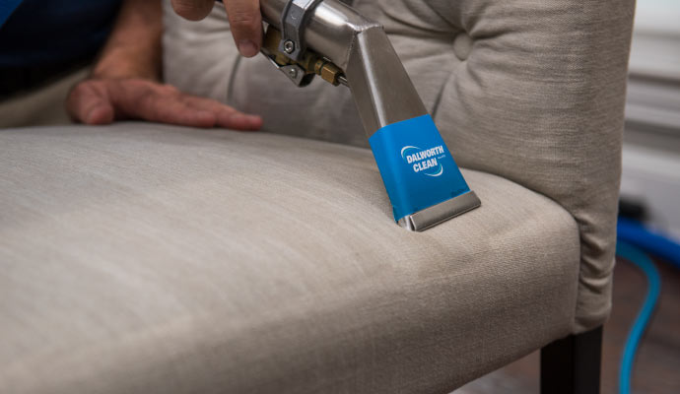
Operator: The brass fitting at (306, 62) is how far from the blue tool housing at (416, 165)?
Robot: 0.166 metres
Operator: what depth is the brass fitting at
Robot: 0.927 metres
Operator: Find the distance between the blue tool housing and the camera.
Robot: 0.853 metres
Operator: Tell me which of pixel (426, 336) and pixel (199, 59) is more distant from the lens.
Robot: pixel (199, 59)
Operator: Tell me the distance between pixel (196, 268) and pixel (514, 215).
Robot: 0.327 metres
Operator: Which has more distance from the camera: pixel (196, 268) or pixel (514, 215)?
Robot: pixel (514, 215)
